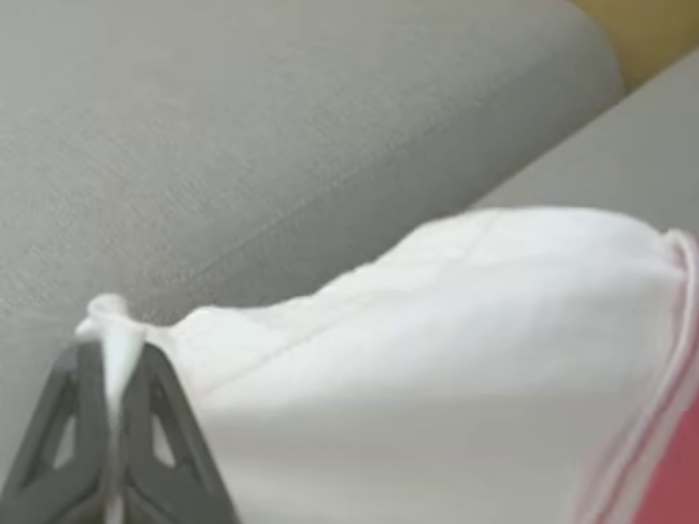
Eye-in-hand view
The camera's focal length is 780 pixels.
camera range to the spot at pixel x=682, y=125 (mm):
490
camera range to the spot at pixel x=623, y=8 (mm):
742
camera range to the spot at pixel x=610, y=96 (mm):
706
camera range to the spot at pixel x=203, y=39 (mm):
625
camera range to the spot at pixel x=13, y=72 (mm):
609
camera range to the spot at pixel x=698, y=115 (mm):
496
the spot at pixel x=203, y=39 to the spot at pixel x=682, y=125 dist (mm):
334
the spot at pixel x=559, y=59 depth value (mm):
653
